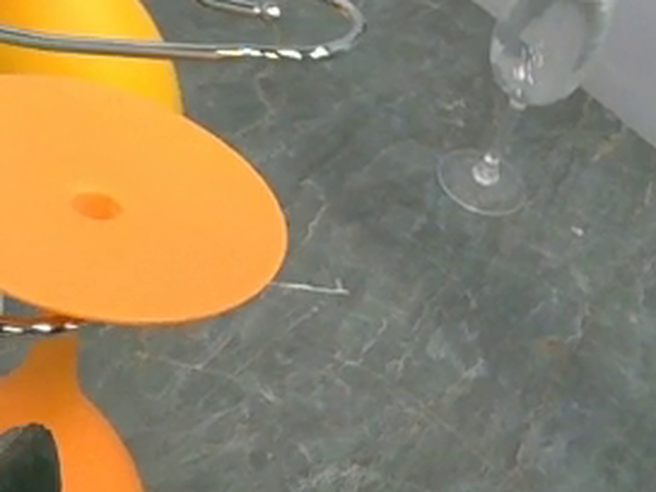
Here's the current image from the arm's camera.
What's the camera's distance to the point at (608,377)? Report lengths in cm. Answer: 66.5
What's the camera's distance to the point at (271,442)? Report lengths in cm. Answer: 57.2
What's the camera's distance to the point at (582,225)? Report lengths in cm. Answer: 76.9
